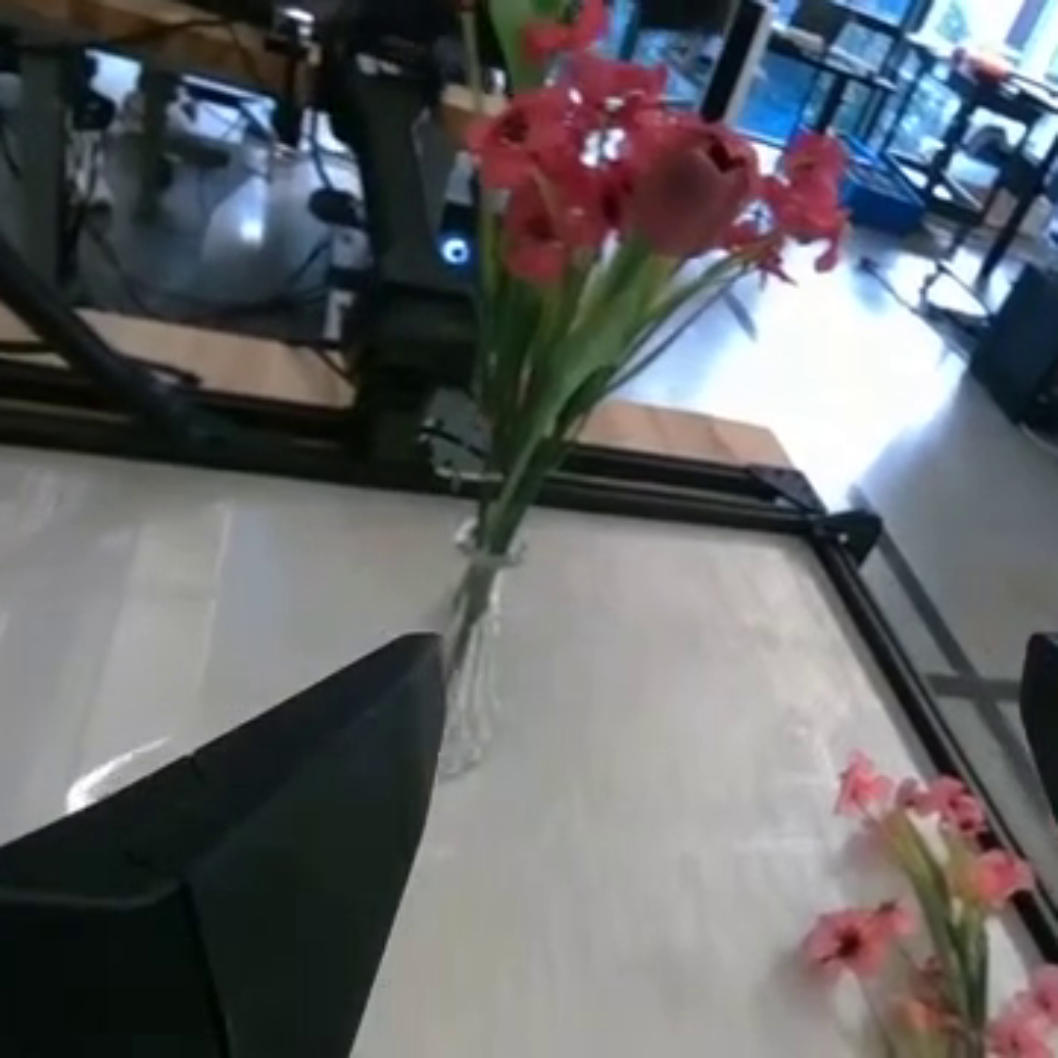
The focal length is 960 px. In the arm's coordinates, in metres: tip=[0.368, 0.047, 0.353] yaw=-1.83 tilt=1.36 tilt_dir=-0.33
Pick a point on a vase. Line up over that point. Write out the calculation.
Vase: pixel (468, 648)
Going straight down, the gripper lands: below the picture
Offset right in the picture ≈ -0.031 m
Offset up in the picture ≈ 0.285 m
Picture right, in the arm's axes = (cos(yaw), sin(yaw)) = (cos(-1.83), sin(-1.83)) = (-0.256, -0.967)
Picture up, in the arm's axes = (-sin(yaw), cos(yaw)) = (0.967, -0.256)
Move = offset right × picture right + offset up × picture up = -0.031 × (-0.256, -0.967) + 0.285 × (0.967, -0.256) = (0.284, -0.043) m
Goal = tip + move = (0.368, 0.047) + (0.284, -0.043) = (0.652, 0.004) m
Distance to move = √(0.284² + (-0.043)²) = 0.287 m
Lined up before moving (within 0.02 m)? 0.287 ≥ 0.02, so no
